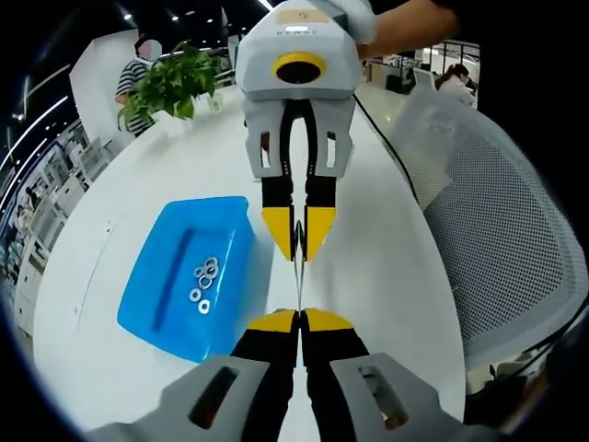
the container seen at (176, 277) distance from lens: 19.8 centimetres
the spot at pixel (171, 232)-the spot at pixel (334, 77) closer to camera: the spot at pixel (334, 77)
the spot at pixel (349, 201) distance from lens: 26.0 centimetres
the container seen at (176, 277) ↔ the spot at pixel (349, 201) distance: 24.8 centimetres
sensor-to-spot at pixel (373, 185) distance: 27.9 centimetres
